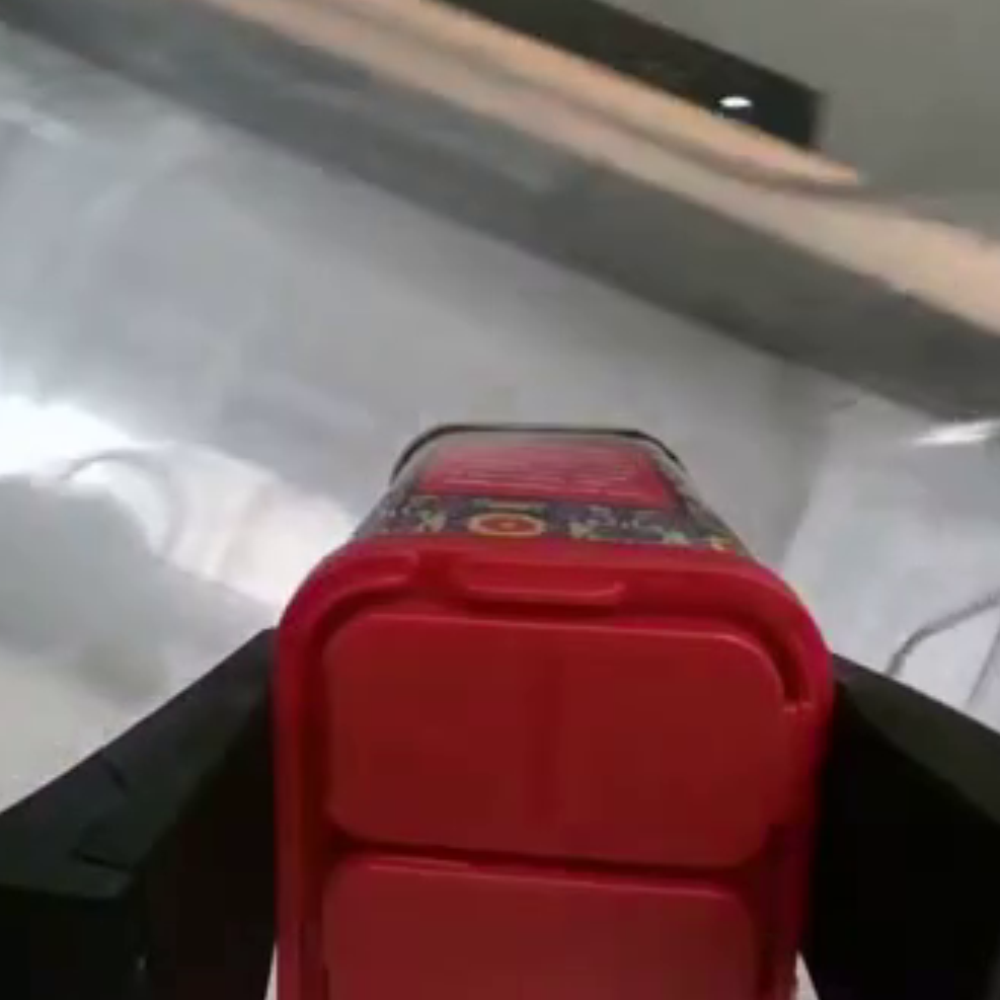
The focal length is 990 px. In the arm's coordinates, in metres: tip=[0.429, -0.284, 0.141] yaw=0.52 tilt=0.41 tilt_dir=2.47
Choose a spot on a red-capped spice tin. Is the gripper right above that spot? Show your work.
Red-capped spice tin: at (545, 746)
Going straight down, the gripper lands at: (528, 666)
Error right in the image ~ 0.003 m
Error up in the image ~ -0.002 m
Image right, in the arm's axes = (cos(yaw), sin(yaw)) = (cos(0.52), sin(0.52)) = (0.868, 0.497)
Image up, in the arm's axes = (-sin(yaw), cos(yaw)) = (-0.497, 0.868)
Move = error right * image right + error up * image up = 0.003 * (0.868, 0.497) + (-0.002) * (-0.497, 0.868) = (0.004, 0.000) m
New position = tip + move = (0.429, -0.284) + (0.004, 0.000) = (0.433, -0.284) m
Distance to move = sqrt(0.004**2 + 0.000**2) = 0.004 m
Lined up (within 0.02 m)? 0.004 < 0.02, so yes
